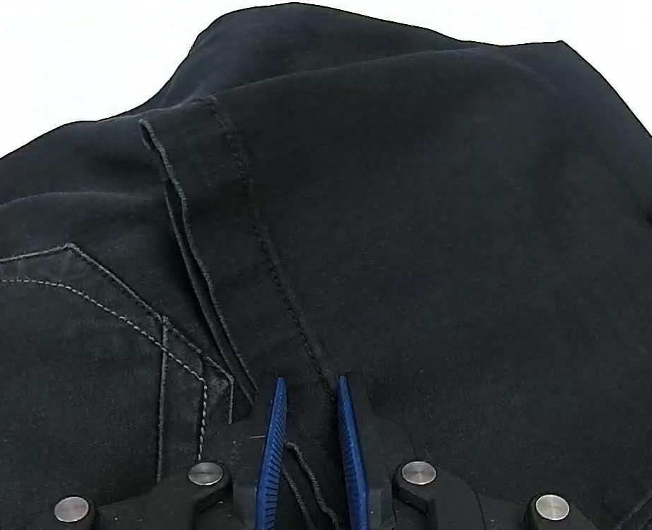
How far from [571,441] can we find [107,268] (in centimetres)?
17.7

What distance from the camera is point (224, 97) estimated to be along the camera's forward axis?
151mm

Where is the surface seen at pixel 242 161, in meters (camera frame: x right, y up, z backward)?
(-0.028, 0.035, -0.146)

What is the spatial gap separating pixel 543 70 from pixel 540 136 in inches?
2.32

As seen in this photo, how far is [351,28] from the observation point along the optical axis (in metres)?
0.19

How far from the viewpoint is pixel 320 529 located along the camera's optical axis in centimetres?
11.2

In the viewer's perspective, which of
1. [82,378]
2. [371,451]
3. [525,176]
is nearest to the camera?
[371,451]

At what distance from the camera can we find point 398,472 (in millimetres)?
81

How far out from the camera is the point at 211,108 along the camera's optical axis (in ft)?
0.49

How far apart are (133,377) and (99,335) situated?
0.062 ft

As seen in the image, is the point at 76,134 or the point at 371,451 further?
the point at 76,134

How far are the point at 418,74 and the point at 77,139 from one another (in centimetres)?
14.8

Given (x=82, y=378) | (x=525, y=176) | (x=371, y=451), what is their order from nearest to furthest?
(x=371, y=451)
(x=82, y=378)
(x=525, y=176)

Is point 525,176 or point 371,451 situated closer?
point 371,451

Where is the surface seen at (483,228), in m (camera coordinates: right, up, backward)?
(0.058, 0.014, -0.157)

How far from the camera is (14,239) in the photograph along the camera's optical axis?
5.45 inches

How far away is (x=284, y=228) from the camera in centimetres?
14.5

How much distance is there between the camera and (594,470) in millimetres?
130

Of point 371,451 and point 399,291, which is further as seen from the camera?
point 399,291

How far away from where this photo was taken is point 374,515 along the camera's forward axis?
73 mm

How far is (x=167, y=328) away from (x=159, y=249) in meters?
0.03

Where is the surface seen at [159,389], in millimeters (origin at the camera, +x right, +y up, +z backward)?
(-53, -39, -131)

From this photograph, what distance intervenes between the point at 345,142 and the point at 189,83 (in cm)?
7.9
